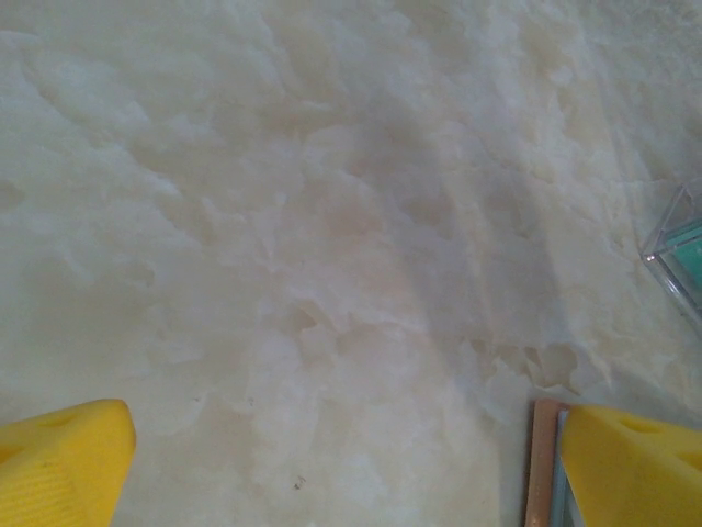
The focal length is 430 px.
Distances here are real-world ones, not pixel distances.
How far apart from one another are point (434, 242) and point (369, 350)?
6.9cm

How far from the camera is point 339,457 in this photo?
0.601ft

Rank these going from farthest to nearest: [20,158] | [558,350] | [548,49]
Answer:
1. [548,49]
2. [558,350]
3. [20,158]

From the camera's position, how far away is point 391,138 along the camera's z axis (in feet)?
0.761

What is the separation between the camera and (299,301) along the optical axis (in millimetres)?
192

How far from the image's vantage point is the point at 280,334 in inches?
7.30

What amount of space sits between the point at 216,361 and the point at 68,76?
131mm

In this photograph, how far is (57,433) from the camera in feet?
0.243

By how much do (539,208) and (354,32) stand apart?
0.493ft

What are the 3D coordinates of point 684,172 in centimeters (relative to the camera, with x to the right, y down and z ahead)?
(27.2, -7.5, 34.0)

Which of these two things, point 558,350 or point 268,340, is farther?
point 558,350

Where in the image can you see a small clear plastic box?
(661, 244)

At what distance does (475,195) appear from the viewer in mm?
247

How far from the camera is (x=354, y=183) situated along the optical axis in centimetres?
21.7

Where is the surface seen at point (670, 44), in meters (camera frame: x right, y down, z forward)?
(0.288, -0.196, 0.376)

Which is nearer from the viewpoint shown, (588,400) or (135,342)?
(135,342)

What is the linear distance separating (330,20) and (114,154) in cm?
13.7

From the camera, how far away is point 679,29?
15.30 inches
